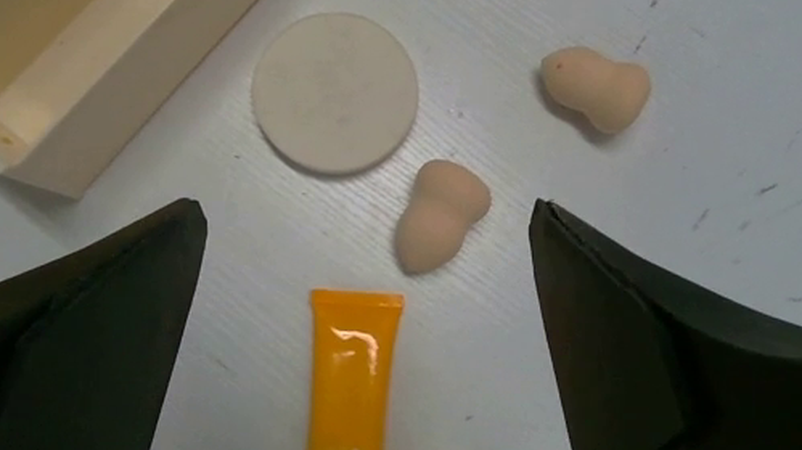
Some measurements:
How far is it from the fingertips to the orange tube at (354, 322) (millimetres)? 175
